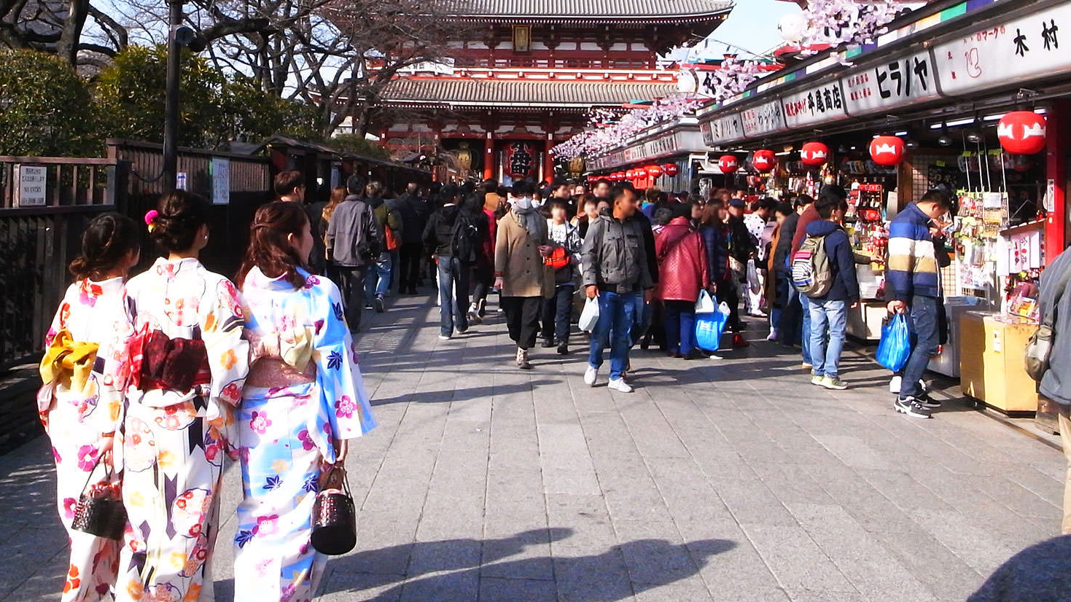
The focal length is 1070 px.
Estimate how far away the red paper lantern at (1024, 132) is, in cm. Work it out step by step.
Endpoints: (996, 131), (1046, 131)
Actual size ≈ 32.3 cm
Apparent size = 1046 - 996 = 50 px
Distance from the camera = focal length × actual size / apparent size = 1070 × 32.3 / 50 = 691.2 cm
